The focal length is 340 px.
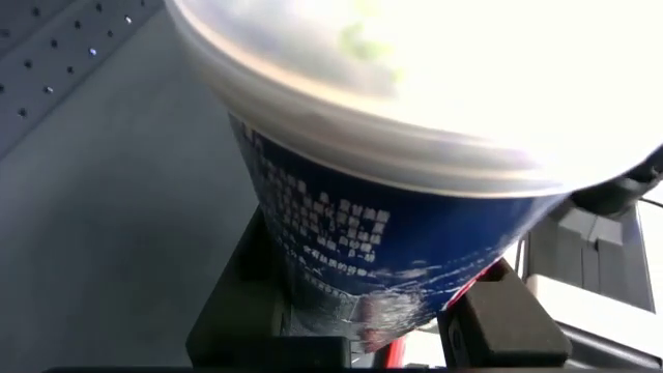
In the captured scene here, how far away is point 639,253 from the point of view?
443 mm

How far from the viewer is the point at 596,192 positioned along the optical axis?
0.432 metres

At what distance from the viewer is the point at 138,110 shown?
28.1 centimetres

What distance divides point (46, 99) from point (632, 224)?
675 millimetres

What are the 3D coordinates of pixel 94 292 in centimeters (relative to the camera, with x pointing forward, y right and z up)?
(20.8, -14.5, -6.1)

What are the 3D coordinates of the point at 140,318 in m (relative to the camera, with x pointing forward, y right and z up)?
(0.204, -0.115, -0.076)

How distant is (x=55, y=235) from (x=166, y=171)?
0.080m

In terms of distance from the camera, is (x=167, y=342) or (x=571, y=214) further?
(x=571, y=214)

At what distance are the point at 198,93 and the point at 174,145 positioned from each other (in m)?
0.060

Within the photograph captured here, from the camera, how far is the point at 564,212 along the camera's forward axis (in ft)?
1.494

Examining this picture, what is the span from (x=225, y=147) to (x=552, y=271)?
0.408 m

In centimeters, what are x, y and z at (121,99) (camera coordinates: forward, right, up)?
(28.4, -17.6, 7.8)

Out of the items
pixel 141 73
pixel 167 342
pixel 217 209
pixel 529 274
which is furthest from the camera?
pixel 529 274

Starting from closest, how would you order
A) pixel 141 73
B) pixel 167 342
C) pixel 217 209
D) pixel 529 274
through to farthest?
pixel 167 342, pixel 217 209, pixel 141 73, pixel 529 274

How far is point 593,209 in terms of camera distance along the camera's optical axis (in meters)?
0.445

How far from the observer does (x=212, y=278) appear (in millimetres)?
221

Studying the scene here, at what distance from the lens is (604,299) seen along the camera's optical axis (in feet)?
1.294

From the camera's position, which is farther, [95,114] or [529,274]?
[529,274]

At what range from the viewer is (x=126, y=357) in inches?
7.62

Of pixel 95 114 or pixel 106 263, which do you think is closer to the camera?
pixel 106 263

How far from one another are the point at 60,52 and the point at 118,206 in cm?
13.4

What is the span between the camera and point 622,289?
41.1 cm

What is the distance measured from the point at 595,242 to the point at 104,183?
550mm
